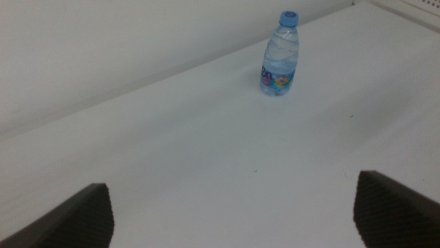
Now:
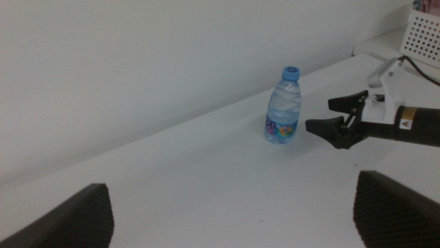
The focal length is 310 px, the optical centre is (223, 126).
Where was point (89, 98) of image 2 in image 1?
[73, 48]
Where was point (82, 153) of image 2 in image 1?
[70, 107]
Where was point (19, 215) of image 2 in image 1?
[9, 170]
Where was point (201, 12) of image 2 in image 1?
out of view
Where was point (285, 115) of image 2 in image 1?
[282, 65]
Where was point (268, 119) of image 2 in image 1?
[264, 70]
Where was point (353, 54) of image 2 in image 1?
[353, 3]
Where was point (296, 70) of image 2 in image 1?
[295, 15]
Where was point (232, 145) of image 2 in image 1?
[226, 98]
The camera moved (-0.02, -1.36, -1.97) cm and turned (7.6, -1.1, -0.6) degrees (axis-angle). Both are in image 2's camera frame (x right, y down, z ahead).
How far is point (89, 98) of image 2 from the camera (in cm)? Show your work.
In image 1: (73, 48)
Lens distortion: small
Corrected for the turn = (73, 48) rotated by (-7.6, 1.1, 0.6) degrees = (84, 90)
Parallax in y = 90 - 98 = -8 px, too small to triangulate
Estimated depth ≈ 61.5 cm
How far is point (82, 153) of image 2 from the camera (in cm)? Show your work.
In image 1: (70, 107)
Lens distortion: small
Corrected for the turn = (70, 107) rotated by (-7.6, 1.1, 0.6) degrees = (77, 147)
Parallax in y = 147 - 153 = -6 px, too small to triangulate
Estimated depth ≈ 67.1 cm
